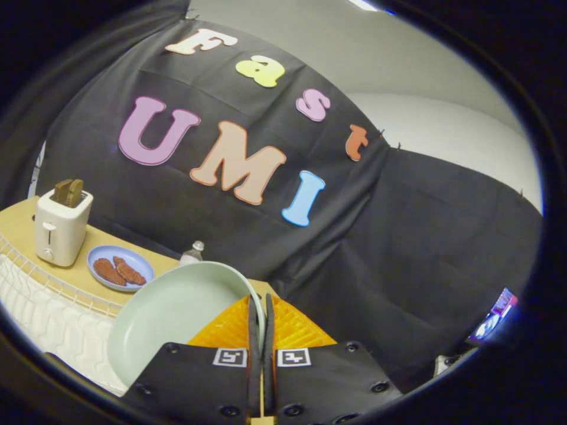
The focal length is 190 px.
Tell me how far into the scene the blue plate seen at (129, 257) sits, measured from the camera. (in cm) 45.6 centimetres
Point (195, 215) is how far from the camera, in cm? 76.9 centimetres
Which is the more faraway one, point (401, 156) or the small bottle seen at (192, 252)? point (401, 156)
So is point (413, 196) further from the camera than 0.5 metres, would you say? yes
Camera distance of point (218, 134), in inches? 29.1 inches
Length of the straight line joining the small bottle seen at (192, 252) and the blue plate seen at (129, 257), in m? 0.245 metres
